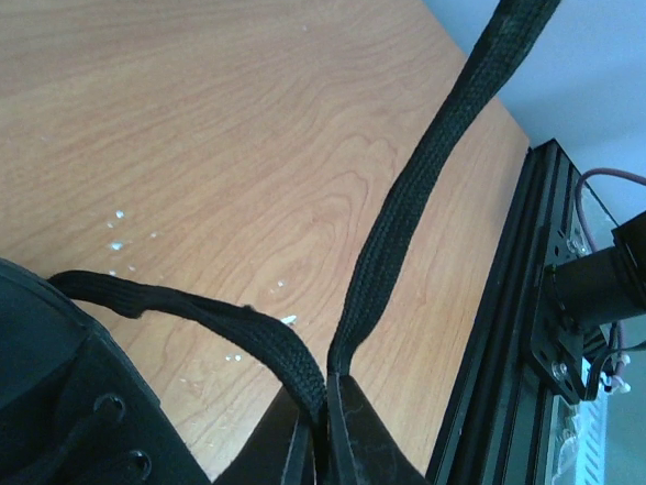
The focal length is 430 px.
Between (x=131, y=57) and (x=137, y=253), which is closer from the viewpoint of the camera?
(x=137, y=253)

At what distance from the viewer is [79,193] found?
18.3 centimetres

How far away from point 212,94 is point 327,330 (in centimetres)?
15.4

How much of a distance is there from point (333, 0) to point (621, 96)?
411mm

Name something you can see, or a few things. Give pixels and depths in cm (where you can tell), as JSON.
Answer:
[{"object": "sneaker", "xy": [37, 410], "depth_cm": 10.9}, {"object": "flat black lace", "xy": [208, 317]}]

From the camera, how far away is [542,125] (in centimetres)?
61.7

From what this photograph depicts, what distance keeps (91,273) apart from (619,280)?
37.3 centimetres

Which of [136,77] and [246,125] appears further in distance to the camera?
[246,125]

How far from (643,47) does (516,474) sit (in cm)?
52.5

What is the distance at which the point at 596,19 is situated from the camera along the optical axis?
52.5cm

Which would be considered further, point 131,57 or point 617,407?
point 617,407

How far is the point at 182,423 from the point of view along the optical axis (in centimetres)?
17.0

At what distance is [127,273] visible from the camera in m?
0.18

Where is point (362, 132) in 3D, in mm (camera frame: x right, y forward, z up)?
(30, 336, 86)

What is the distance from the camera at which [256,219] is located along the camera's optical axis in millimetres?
237

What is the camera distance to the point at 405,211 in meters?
0.09

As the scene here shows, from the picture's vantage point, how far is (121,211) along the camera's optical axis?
0.628ft

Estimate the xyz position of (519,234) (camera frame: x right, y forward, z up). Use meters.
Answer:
(0.199, 0.435, 0.008)
